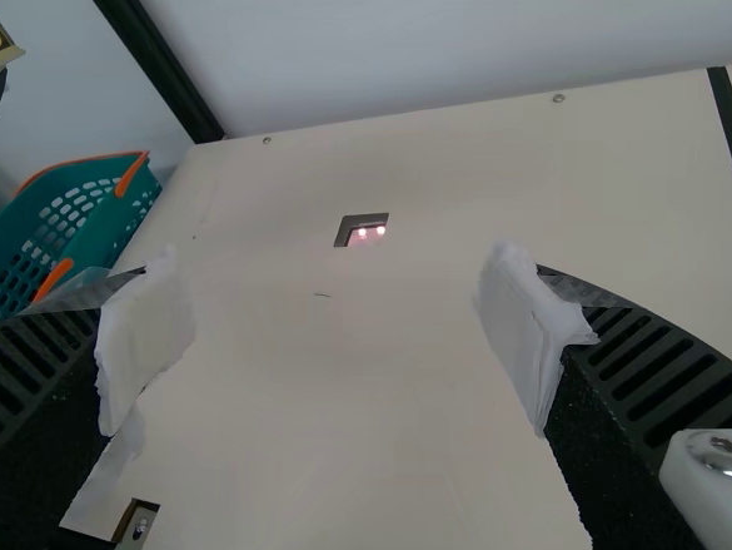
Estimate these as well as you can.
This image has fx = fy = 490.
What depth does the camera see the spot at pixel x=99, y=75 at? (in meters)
0.859 meters
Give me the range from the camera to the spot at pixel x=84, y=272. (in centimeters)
68.4 centimeters
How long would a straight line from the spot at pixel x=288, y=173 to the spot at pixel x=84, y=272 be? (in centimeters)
31.9 centimeters
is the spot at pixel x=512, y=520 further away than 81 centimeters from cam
no
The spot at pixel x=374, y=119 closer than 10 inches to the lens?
no
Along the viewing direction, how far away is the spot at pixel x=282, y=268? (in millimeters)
605 millimeters
